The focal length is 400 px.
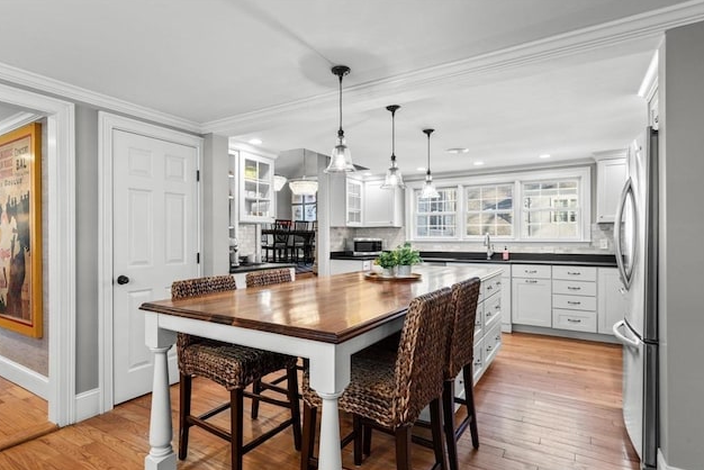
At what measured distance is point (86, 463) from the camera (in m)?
2.16

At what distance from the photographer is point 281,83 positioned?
2.63m

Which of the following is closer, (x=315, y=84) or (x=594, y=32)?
(x=594, y=32)

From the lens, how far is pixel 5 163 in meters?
3.23

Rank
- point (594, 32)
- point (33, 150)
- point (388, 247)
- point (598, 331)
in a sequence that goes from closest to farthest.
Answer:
1. point (594, 32)
2. point (33, 150)
3. point (598, 331)
4. point (388, 247)

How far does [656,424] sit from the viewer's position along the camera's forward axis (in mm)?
1950

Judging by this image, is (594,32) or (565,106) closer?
(594,32)

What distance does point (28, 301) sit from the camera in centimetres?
302

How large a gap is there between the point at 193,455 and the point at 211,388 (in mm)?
998

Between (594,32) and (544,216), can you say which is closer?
(594,32)

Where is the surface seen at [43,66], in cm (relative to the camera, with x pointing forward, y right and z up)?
(235, -183, 100)

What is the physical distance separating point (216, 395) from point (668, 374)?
2.86 meters

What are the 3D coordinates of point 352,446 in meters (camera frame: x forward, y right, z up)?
(2.30, 0.00, -1.23)

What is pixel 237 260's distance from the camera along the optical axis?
423 centimetres

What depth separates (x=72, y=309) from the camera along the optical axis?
8.72 feet

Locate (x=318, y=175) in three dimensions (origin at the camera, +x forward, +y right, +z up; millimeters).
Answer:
(5626, -472, 840)

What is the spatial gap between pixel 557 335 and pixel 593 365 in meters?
1.10

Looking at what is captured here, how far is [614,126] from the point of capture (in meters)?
3.68

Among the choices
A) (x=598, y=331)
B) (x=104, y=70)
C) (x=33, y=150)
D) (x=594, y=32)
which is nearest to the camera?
(x=594, y=32)

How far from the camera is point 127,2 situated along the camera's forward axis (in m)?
1.72

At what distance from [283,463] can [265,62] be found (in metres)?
2.26

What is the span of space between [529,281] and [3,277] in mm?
5354

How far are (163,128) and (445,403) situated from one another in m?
2.95
